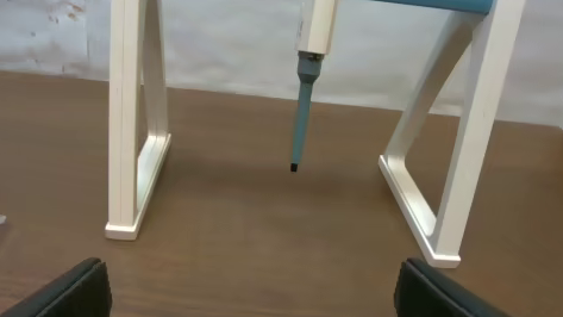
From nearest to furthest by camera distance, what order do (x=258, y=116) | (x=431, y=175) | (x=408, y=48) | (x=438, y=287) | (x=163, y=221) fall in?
1. (x=438, y=287)
2. (x=163, y=221)
3. (x=431, y=175)
4. (x=258, y=116)
5. (x=408, y=48)

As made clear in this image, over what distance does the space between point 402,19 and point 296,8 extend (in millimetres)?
162

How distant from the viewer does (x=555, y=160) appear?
595 mm

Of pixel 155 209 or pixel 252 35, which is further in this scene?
pixel 252 35

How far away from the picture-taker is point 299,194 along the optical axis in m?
0.43

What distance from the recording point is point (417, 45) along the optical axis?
0.61 meters

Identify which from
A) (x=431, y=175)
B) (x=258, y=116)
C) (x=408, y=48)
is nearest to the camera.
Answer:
(x=431, y=175)

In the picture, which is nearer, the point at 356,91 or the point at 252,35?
the point at 252,35

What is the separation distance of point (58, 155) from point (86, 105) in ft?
0.42

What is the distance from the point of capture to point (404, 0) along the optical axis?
0.29 m

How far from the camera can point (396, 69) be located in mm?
632

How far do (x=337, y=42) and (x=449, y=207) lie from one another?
0.34 m

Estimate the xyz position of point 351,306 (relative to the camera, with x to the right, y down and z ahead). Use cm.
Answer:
(5.4, 11.6, 31.5)

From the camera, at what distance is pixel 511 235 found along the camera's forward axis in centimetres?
42.7

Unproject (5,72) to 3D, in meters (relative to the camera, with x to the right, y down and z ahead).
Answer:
(-0.433, -0.135, 0.571)

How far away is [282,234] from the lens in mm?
371

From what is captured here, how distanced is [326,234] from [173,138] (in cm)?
22.8

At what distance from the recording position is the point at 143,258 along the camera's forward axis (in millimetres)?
319

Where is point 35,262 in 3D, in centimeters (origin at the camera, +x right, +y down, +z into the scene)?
(-19.5, 8.2, 29.5)

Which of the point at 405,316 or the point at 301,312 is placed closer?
the point at 405,316

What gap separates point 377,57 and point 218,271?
0.44 metres

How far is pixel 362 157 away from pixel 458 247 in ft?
0.58

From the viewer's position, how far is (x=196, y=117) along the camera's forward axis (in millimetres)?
538
